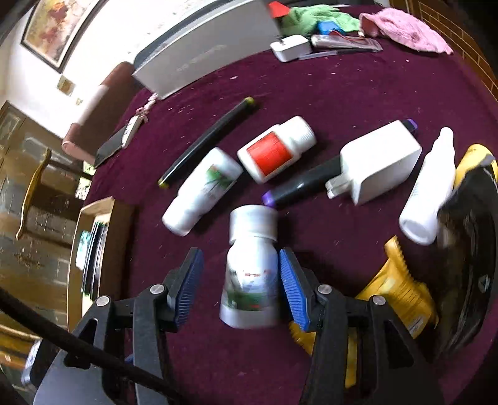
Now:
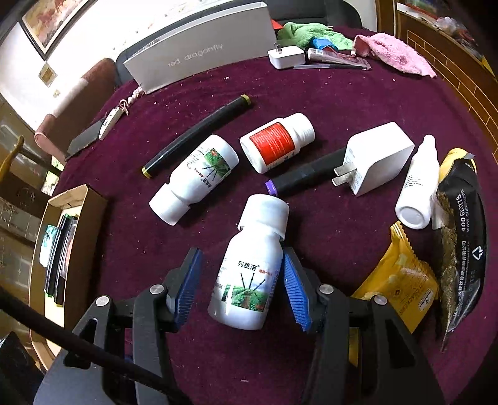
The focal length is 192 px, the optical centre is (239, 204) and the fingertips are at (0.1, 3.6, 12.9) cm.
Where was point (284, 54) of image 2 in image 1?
[287, 45]
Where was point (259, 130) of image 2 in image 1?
[255, 141]
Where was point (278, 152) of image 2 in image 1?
[275, 162]
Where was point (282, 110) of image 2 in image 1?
[287, 110]
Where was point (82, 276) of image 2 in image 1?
[113, 279]
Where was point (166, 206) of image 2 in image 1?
[177, 218]
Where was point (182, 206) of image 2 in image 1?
[192, 217]
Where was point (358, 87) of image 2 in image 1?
[367, 74]
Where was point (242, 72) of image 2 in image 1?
[248, 69]
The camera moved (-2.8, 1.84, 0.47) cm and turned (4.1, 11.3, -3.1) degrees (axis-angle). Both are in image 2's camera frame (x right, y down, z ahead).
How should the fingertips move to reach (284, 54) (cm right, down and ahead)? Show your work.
Match in image 1: (287, 45)
Lens distortion: too large to triangulate
Depth ≈ 20.4 cm
Right of the camera ≈ 6.5 cm
Down from the camera ≈ -21.3 cm
From the fingertips = (right, down, depth) − fingertips = (6.5, -21.3, 20.4) − (0.1, 3.6, 12.9) = (6.4, -24.9, 7.5) cm
If I closed now, would that point be between the fingertips? no
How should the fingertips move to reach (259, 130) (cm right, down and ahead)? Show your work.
Match in image 1: (255, 141)
Lens distortion: small
Corrected for the turn = (255, 141) rotated by (-4.1, -11.3, 3.1) degrees = (220, 156)
Disparity in x = 220 − 259 = -39 px
Pixels from centre = 220 − 239 = -19 px
Depth = (focal length × move right − pixels from centre × move ahead) / disparity = (192 × (-2.8) − (-19) × 0.47) / (-39) = (-537.6 − (-8.93)) / (-39) = -528.67 / (-39) = 13.6 cm
Right of the camera ≈ 1.5 cm
Down from the camera ≈ -5.6 cm
From the fingertips = (right, down, depth) − fingertips = (1.5, -5.6, 13.6) − (0.1, 3.6, 12.9) = (1.4, -9.2, 0.7) cm
If I closed now, would that point be between the fingertips? no
